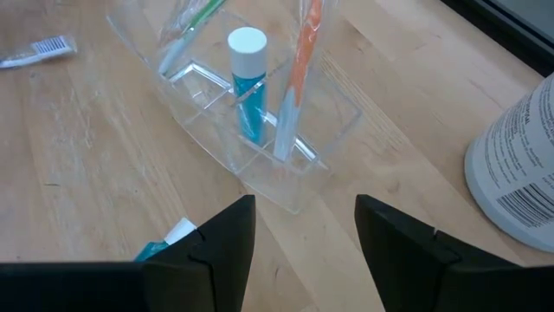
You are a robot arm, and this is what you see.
If a robot used the white cap seen at 247,39's position as its estimate of where the white bottle seen at 511,154 is, which way would that estimate be off in the image, right or left?
Answer:
left
If every pixel's y is replaced by the image height minus y, which side of the white bottle seen at 511,154 does the white cap seen at 247,39 land on, left or right?
Answer:
left
